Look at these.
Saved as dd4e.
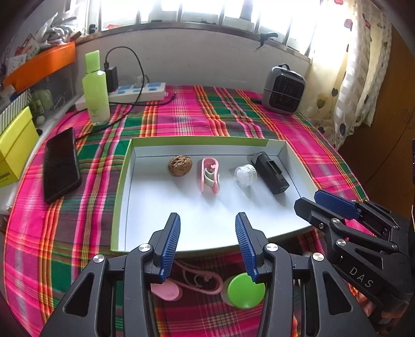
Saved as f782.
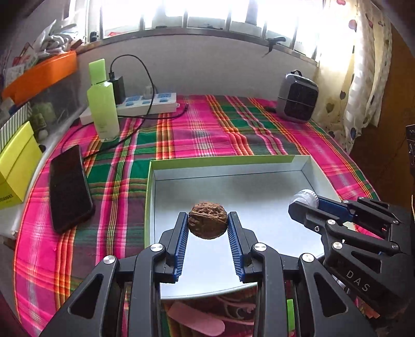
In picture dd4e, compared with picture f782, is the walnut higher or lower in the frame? higher
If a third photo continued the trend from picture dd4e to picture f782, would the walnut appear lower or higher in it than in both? lower
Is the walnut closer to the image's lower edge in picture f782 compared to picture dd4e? yes
